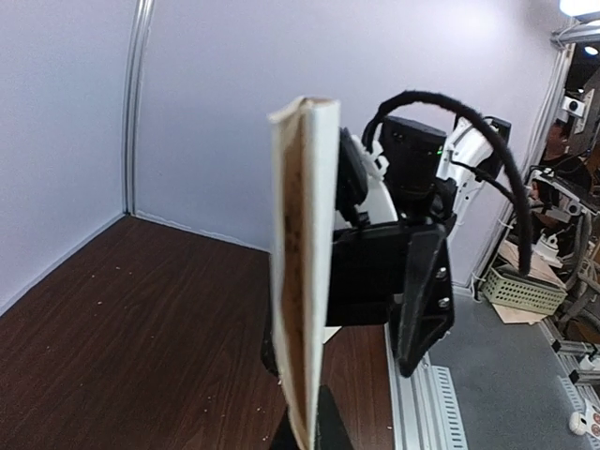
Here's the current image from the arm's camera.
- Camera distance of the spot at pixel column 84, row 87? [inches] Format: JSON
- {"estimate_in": 20.3}
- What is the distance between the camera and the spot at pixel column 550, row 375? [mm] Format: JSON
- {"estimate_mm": 536}
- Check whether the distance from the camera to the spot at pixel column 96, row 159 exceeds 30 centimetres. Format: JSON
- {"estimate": true}
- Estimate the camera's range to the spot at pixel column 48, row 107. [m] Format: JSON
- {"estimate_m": 0.432}
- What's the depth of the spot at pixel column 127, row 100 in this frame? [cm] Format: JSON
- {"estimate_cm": 67.8}
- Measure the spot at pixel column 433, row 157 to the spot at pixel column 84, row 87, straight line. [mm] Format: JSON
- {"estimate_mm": 698}
